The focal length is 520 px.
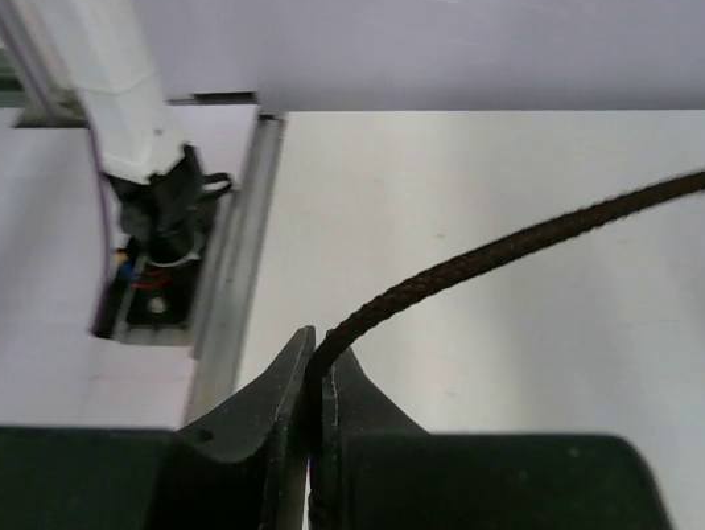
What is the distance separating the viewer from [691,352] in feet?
1.65

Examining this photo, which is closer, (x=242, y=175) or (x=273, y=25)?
(x=242, y=175)

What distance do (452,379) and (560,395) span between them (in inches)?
3.93

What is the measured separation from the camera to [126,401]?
464 millimetres

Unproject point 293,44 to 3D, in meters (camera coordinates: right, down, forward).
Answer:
(-0.083, -0.311, 0.738)

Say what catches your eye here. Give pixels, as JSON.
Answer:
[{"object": "cable", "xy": [514, 245]}]

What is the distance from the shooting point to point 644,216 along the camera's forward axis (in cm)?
61.7

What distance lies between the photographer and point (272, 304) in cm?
53.3

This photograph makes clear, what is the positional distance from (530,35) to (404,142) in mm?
247

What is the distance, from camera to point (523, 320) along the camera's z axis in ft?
1.72

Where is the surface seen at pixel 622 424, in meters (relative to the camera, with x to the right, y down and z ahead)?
(0.241, 0.143, 0.457)

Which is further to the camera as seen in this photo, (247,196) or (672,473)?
(247,196)

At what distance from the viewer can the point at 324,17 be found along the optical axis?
71.1 centimetres

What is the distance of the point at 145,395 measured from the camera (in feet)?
1.54

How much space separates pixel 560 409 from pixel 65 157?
0.66 m

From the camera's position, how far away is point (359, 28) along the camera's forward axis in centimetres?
72.4

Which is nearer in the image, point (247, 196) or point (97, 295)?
point (97, 295)

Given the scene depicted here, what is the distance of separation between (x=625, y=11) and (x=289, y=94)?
484 millimetres
